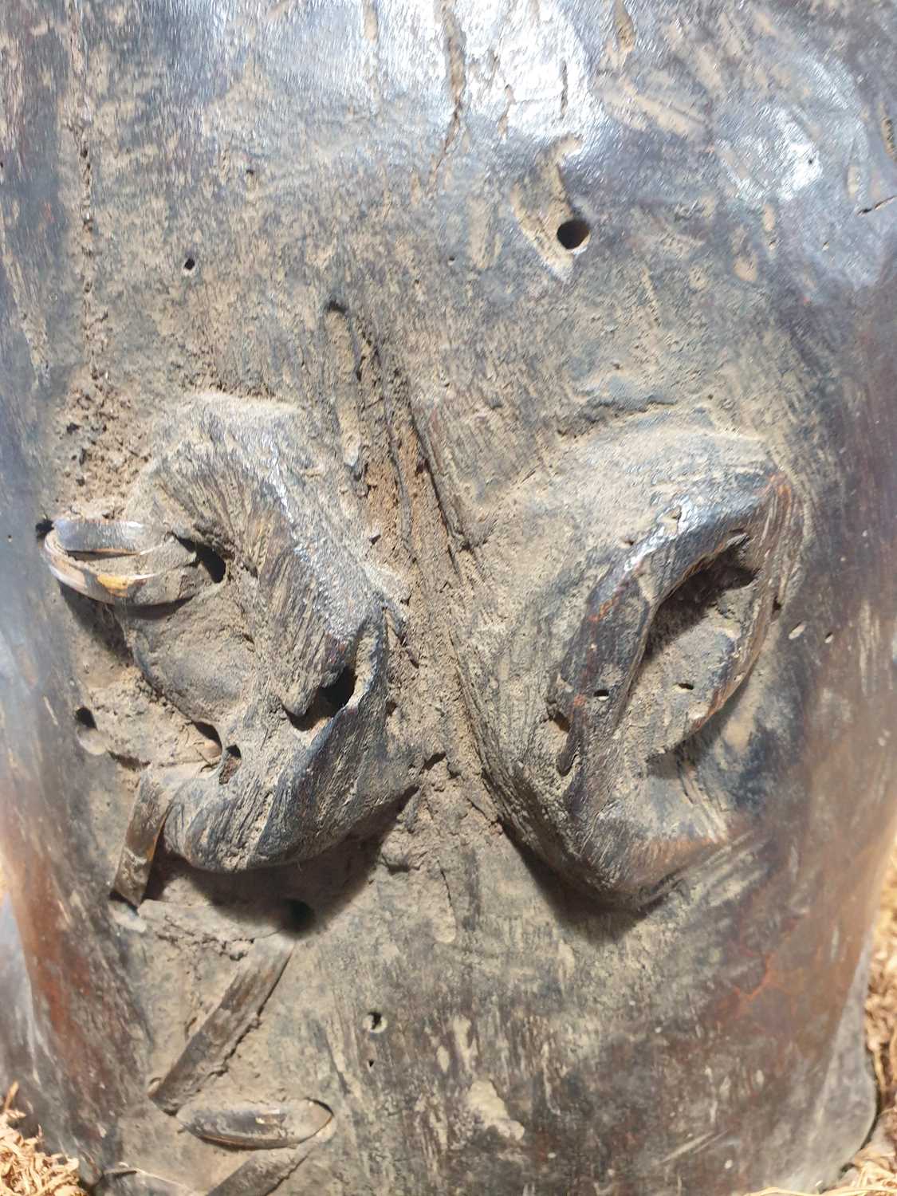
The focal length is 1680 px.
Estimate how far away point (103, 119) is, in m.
0.270
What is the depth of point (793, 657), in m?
0.286
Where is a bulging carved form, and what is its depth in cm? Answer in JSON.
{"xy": [268, 643], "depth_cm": 27.3}
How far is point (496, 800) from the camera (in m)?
0.287
